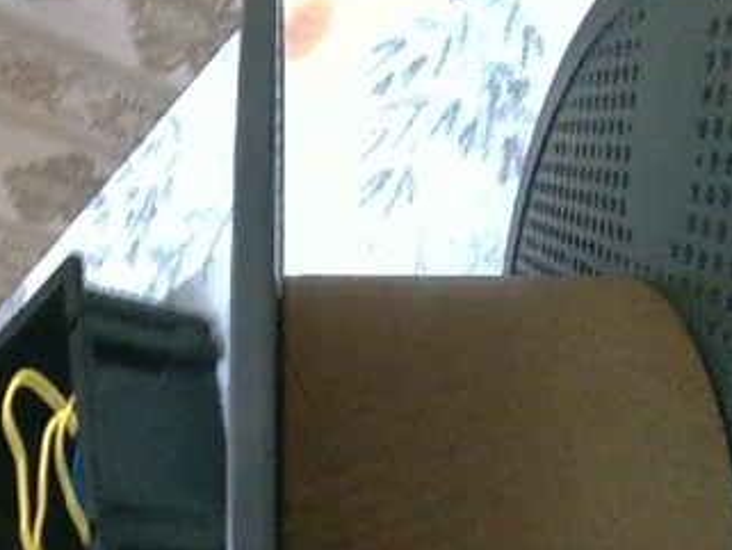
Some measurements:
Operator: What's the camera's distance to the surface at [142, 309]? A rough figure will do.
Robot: Around 0.38 m
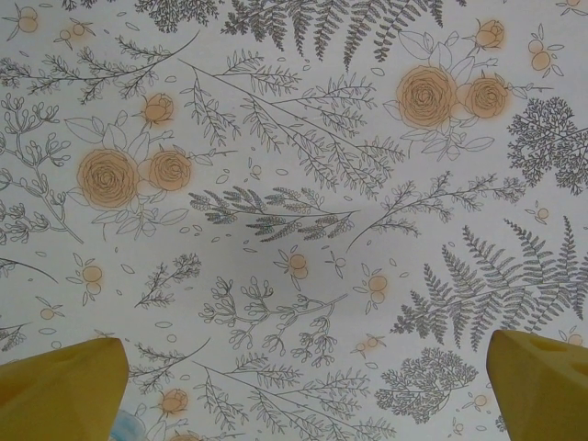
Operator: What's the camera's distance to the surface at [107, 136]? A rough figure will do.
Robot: Around 0.23 m
